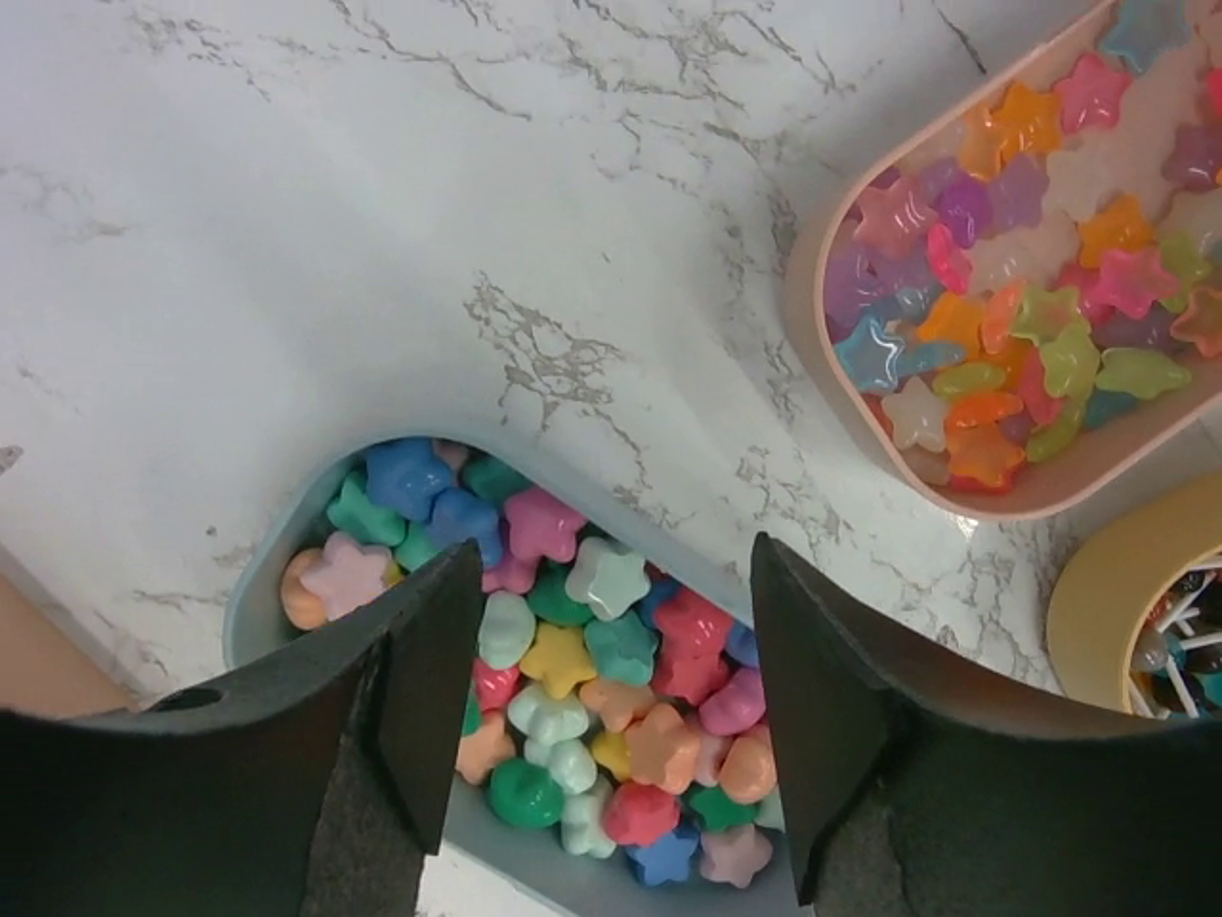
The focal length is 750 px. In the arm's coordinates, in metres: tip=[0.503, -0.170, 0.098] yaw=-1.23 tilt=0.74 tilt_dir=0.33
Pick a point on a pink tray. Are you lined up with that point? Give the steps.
Pink tray: pixel (1100, 453)
Spot straight below the gripper: (613, 483)
Offset right in the picture ≈ 0.131 m
Offset up in the picture ≈ 0.013 m
Picture right, in the arm's axes = (cos(yaw), sin(yaw)) = (cos(-1.23), sin(-1.23)) = (0.334, -0.942)
Picture up, in the arm's axes = (-sin(yaw), cos(yaw)) = (0.942, 0.334)
Move = offset right · picture right + offset up · picture up = 0.131 · (0.334, -0.942) + 0.013 · (0.942, 0.334) = (0.056, -0.119) m
Goal = tip + move = (0.503, -0.170) + (0.056, -0.119) = (0.559, -0.289) m
Length of the move = √(0.056² + (-0.119)²) = 0.132 m
Lined up (within 0.02 m)? 0.132 ≥ 0.02, so no
